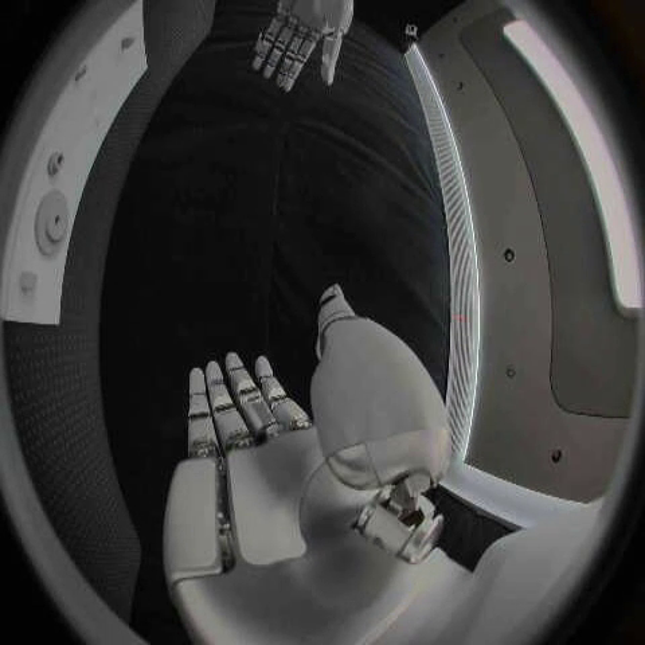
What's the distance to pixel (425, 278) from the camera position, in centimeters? 82.8
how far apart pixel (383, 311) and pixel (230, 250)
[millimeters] 601
